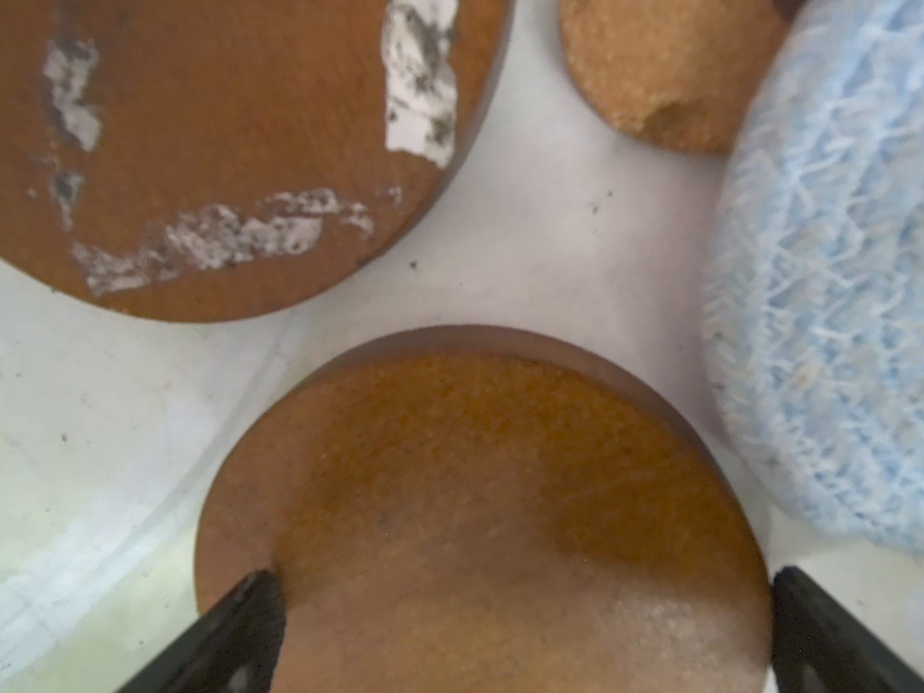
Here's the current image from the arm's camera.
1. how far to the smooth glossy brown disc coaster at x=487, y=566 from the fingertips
Distance is 1.1 centimetres.
